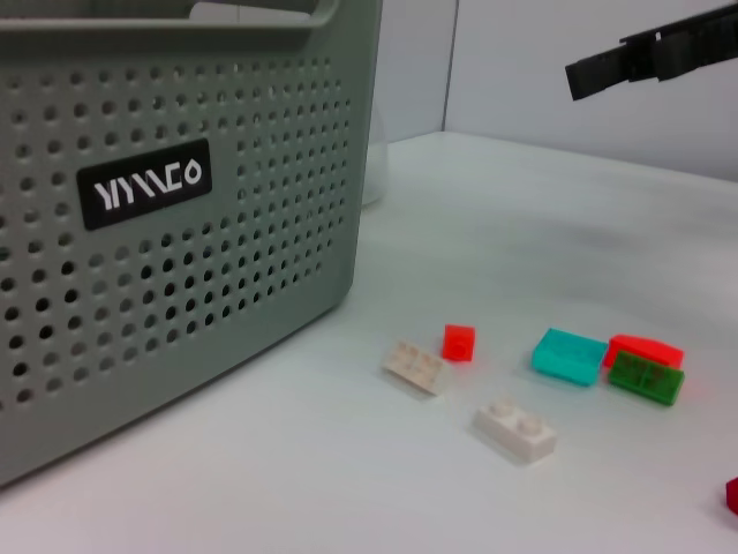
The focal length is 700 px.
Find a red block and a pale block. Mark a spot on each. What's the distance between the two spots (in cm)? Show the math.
Red block: pixel (459, 337), depth ~ 36.0 cm
Pale block: pixel (423, 369), depth ~ 33.3 cm
Difference in the image plane ~ 2.5 cm
Depth difference = 36.0 - 33.3 = 2.7 cm
Total distance = sqrt(difference in the image plane**2 + depth difference**2) = sqrt(2.5**2 + 2.7**2) = 3.7 cm
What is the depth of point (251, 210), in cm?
30.5
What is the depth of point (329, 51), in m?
0.32
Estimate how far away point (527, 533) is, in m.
0.25
